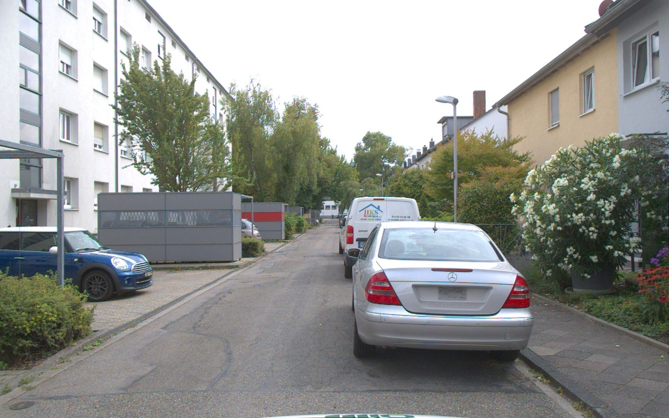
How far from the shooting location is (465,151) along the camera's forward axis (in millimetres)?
18250

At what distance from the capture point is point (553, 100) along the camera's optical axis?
19392 millimetres

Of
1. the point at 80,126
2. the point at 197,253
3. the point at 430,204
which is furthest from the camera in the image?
the point at 430,204

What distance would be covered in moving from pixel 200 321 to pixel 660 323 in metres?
6.25

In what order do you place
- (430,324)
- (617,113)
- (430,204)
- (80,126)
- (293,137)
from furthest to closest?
(293,137) > (430,204) > (80,126) > (617,113) > (430,324)

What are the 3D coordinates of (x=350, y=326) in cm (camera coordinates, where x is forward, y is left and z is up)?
(794, -14, -163)

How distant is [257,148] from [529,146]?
106ft

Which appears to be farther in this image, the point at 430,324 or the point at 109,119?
the point at 109,119

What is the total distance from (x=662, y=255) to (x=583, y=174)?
7.49 feet

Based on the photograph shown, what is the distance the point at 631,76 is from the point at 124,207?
15.6m

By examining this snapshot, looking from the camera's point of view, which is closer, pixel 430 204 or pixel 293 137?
pixel 430 204

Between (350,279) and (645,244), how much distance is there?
255 inches

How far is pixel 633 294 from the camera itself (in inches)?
313

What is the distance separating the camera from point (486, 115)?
113 ft

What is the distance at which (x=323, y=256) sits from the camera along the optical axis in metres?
21.5

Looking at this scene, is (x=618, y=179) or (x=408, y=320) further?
(x=618, y=179)

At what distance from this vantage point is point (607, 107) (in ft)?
49.8

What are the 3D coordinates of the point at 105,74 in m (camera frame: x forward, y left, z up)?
(29.18, 12.16, 6.48)

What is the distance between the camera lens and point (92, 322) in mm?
7232

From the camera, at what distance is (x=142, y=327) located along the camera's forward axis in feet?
27.1

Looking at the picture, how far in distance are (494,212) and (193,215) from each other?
9.83 meters

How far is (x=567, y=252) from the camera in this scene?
380 inches

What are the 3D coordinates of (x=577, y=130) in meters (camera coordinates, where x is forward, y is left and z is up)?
(17.15, -7.23, 2.18)
